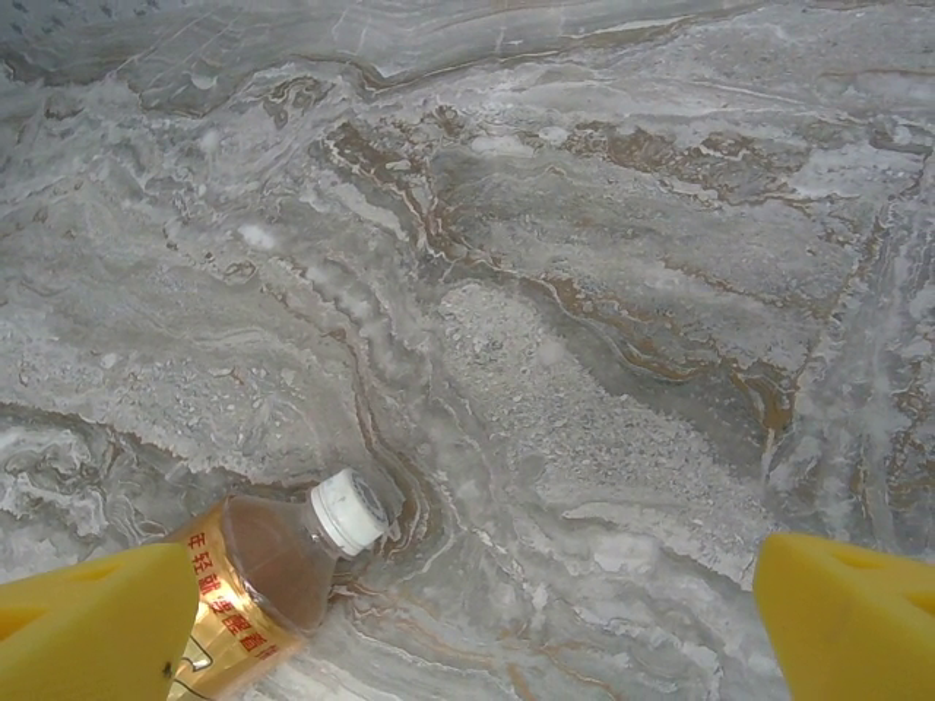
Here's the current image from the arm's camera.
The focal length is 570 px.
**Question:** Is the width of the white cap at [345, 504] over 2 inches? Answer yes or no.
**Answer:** No.

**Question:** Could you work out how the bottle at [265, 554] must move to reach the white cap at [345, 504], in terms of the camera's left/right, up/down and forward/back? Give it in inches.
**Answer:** Right by 1.1 inches / up by 0.6 inches / forward by 0.3 inches.

